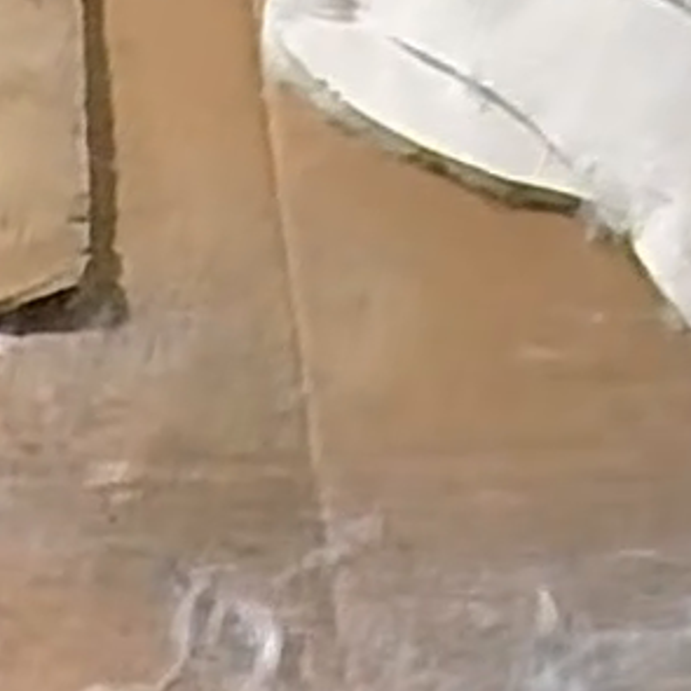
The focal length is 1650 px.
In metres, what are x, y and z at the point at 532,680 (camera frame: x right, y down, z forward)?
(0.051, 0.091, 0.450)

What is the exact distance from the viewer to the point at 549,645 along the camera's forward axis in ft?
1.50

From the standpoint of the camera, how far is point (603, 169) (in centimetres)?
53.4

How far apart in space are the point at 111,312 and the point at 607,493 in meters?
0.16

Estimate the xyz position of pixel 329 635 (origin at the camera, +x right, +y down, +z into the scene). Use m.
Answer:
(-0.004, 0.079, 0.452)

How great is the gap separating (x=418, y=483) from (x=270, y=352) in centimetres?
6.2

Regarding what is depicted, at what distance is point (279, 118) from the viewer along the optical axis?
1.836 feet

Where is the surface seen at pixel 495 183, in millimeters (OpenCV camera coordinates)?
(49, -53, 541)

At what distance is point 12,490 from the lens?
1.532 ft

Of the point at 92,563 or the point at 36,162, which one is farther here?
the point at 36,162

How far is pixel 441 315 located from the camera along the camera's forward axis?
51.8cm

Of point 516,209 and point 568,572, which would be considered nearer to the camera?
point 568,572

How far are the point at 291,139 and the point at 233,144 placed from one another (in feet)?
0.07

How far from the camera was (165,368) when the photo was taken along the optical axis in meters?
0.50

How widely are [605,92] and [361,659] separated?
206mm

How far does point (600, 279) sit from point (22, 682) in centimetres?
22.0

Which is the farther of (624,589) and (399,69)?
(399,69)

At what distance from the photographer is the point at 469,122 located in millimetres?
550

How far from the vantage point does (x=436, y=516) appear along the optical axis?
479mm

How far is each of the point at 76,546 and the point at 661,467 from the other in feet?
0.57

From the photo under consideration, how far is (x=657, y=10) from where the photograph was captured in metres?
0.54
